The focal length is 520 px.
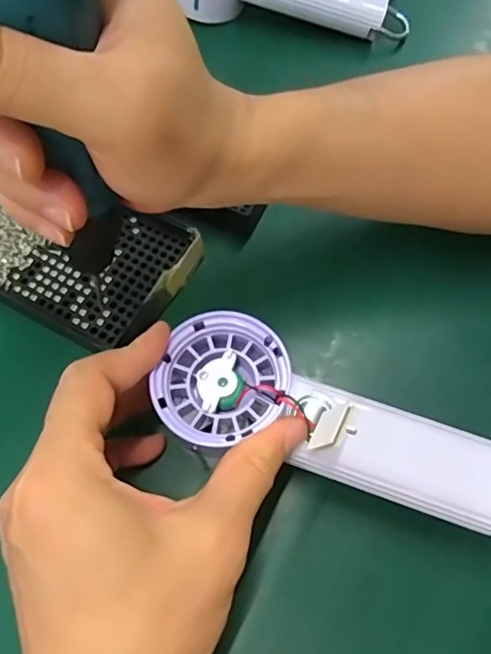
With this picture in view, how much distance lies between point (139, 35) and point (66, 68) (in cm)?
2.9

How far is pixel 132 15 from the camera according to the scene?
0.506 ft

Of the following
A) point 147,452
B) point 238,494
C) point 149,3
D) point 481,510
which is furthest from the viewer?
point 147,452

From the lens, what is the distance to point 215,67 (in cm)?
44.2

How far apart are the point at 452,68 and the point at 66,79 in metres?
0.19

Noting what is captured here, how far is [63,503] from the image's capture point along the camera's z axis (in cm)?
17.5

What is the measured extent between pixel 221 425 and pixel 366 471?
6.8 centimetres

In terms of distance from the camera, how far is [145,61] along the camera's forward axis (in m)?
0.15

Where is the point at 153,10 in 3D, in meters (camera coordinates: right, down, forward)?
(-0.029, -0.099, 0.158)

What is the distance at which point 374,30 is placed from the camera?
39.0cm

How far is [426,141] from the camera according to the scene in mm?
228

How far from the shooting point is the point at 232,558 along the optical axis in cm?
18.8

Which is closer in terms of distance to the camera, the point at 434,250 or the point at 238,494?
the point at 238,494

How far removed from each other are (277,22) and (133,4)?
0.985 feet

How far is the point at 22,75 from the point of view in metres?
0.14

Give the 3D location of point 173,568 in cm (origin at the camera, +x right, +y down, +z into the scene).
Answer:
(-2.3, 7.9, 17.8)

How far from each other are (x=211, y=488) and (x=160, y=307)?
12.7 cm

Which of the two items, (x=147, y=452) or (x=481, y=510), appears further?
(x=147, y=452)

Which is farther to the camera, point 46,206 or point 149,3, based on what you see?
point 46,206

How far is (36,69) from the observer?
136 millimetres

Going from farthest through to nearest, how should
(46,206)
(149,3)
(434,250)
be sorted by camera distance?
(434,250), (46,206), (149,3)

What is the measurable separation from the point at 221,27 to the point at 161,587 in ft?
1.35

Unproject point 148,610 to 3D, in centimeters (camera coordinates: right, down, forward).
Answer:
(-3.0, 8.9, 17.1)
